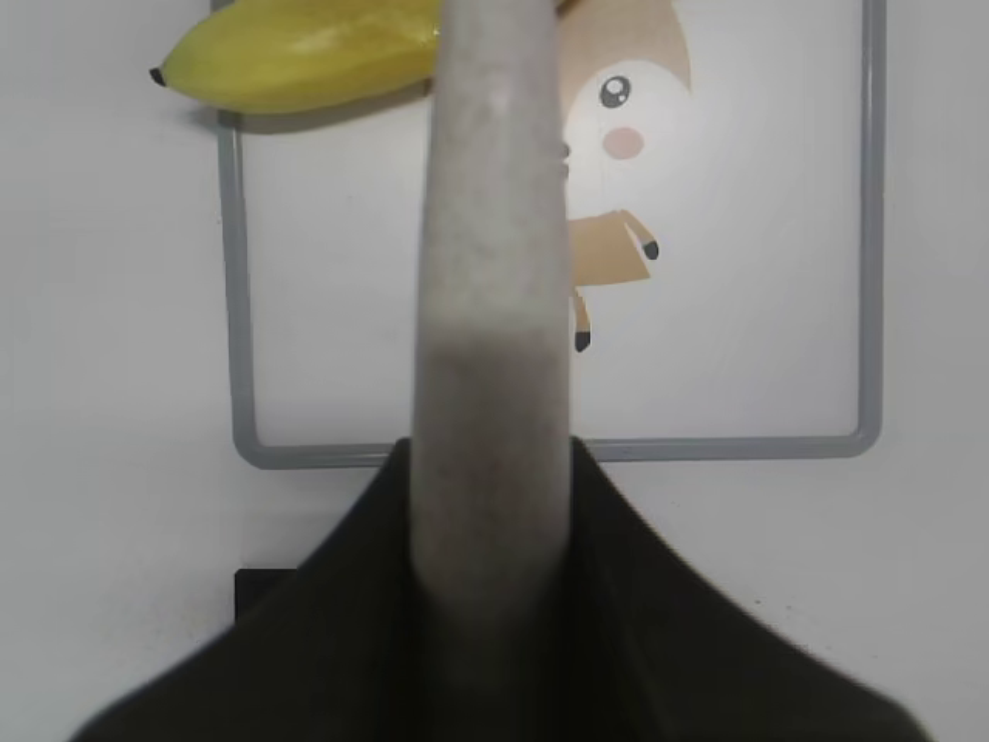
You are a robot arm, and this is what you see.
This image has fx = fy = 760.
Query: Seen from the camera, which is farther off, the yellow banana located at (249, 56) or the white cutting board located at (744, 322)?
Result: The farther one is the white cutting board.
